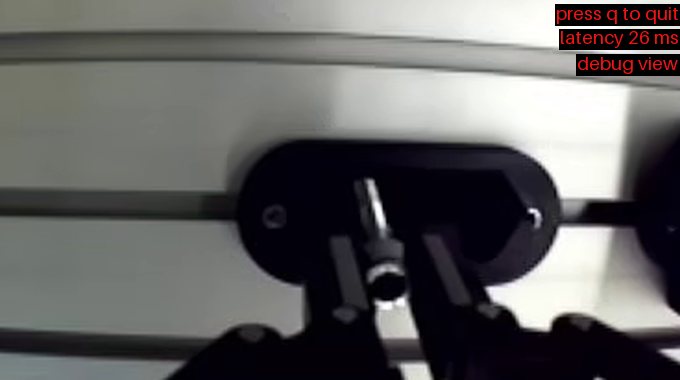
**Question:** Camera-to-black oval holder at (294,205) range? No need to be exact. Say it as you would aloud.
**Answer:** eight inches

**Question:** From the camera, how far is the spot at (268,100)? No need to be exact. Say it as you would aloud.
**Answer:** eight inches

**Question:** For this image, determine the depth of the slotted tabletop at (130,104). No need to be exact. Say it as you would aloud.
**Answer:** eight inches

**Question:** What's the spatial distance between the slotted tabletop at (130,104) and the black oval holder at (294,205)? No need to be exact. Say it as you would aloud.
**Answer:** two inches

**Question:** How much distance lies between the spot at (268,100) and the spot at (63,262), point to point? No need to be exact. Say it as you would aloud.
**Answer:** three inches

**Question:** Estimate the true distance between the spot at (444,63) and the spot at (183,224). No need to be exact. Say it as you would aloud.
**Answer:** four inches

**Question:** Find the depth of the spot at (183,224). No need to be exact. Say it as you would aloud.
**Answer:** nine inches

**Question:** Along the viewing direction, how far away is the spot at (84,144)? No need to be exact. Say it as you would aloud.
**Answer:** eight inches

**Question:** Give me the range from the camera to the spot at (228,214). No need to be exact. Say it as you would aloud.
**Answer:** nine inches

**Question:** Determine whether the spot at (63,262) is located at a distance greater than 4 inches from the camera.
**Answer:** yes

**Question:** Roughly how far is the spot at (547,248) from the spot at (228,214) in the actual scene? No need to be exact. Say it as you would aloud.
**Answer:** four inches

